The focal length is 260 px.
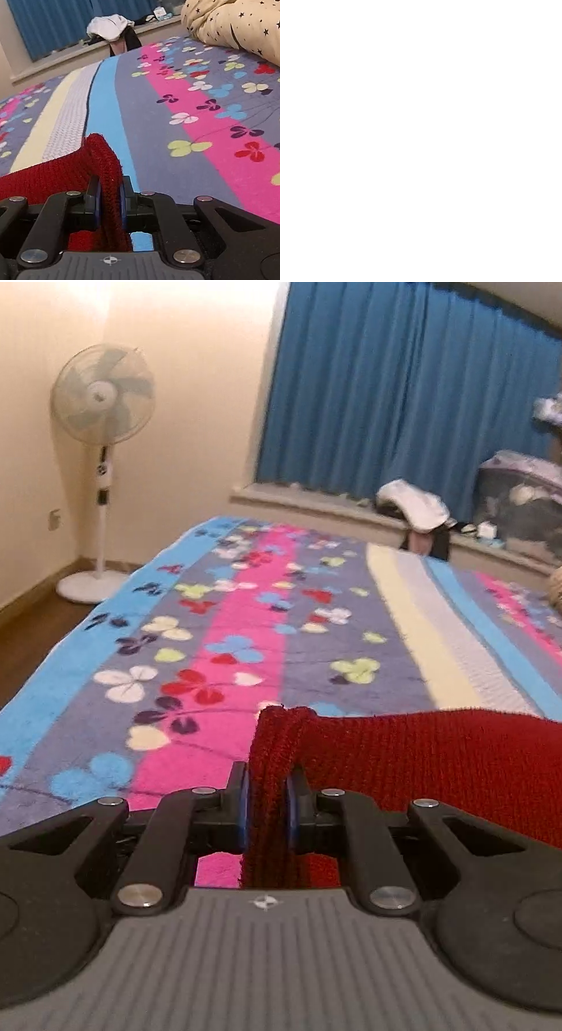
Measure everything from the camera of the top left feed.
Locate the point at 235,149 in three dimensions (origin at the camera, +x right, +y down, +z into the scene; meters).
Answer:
(0.160, 0.017, 0.412)

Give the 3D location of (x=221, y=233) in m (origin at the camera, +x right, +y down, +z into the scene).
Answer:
(0.024, 0.027, 0.070)

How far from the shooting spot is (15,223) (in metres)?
0.074

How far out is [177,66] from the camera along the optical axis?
0.936m

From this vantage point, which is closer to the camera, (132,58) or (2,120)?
(2,120)

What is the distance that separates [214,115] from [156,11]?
1.801 meters

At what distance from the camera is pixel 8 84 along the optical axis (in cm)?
187.4

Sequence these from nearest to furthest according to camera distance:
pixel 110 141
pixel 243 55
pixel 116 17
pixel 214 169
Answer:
pixel 214 169, pixel 110 141, pixel 243 55, pixel 116 17

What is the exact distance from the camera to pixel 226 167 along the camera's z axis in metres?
0.382

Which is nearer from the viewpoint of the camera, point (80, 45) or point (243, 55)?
point (243, 55)

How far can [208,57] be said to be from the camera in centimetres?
92.7

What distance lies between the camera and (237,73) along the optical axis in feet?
2.322

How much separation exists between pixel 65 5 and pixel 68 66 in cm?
79.8

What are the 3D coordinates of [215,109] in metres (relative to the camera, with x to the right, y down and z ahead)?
(0.169, -0.064, 0.559)

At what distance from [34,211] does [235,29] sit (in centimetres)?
84.6

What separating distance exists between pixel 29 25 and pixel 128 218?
2.692 m

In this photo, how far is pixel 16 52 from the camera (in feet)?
6.749

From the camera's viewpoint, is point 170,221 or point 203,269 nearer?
point 203,269

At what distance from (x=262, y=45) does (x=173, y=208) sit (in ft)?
2.347

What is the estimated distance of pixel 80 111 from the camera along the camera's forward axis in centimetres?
80.2

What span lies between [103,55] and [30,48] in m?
0.994

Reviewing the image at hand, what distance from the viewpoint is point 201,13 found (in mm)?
1035

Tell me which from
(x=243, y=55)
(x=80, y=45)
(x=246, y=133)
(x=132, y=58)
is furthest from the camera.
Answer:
(x=80, y=45)
